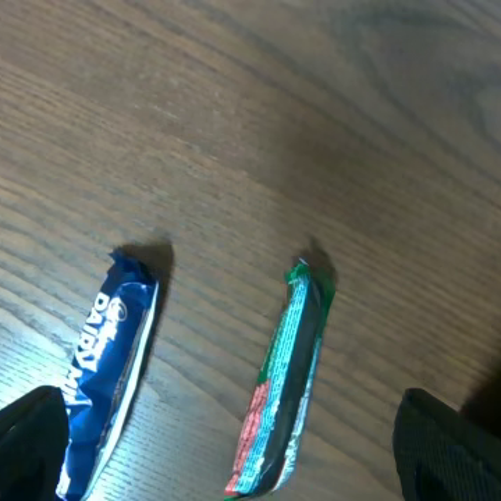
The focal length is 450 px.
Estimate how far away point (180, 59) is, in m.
0.27
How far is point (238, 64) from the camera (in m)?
0.27
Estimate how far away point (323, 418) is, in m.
0.27
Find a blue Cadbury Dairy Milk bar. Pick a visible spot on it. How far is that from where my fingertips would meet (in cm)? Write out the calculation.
Where the fingertips would meet: pixel (222, 411), depth ≈ 9.5 cm
Blue Cadbury Dairy Milk bar: pixel (99, 387), depth ≈ 24.0 cm
Forward = object depth - fingertip depth = 24.0 - 9.5 = 14.5 cm
Right of the fingertips ≈ -6.7 cm
Down from the fingertips ≈ 3.9 cm
Straight-line distance = sqrt(forward^2 + right^2 + down^2) = sqrt(14.5^2 + (-6.7)^2 + 3.9^2) = 16.4 cm
